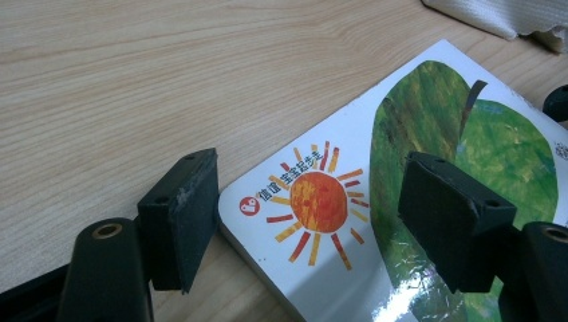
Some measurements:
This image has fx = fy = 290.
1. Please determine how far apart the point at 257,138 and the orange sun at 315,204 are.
about 4.0 centimetres
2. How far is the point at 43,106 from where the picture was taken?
about 10.9 centimetres
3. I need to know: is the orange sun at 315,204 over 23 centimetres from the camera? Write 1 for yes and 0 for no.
0
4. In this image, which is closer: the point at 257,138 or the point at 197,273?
the point at 197,273
